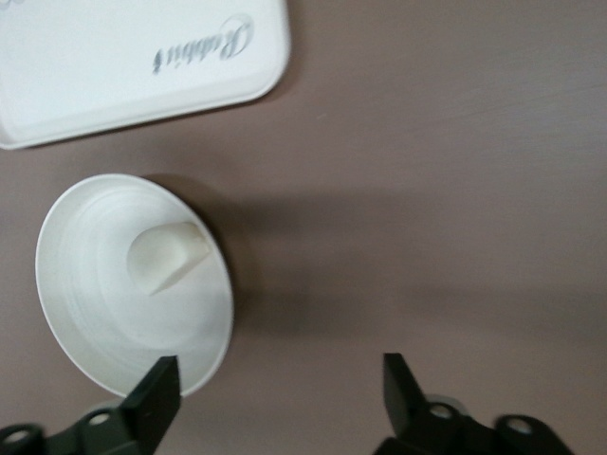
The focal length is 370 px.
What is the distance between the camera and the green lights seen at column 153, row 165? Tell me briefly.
I can't tell, because I don't see any green lights.
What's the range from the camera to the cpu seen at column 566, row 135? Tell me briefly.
I don't see the cpu anywhere in the frame.
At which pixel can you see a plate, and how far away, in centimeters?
column 94, row 303, 33.6 centimetres
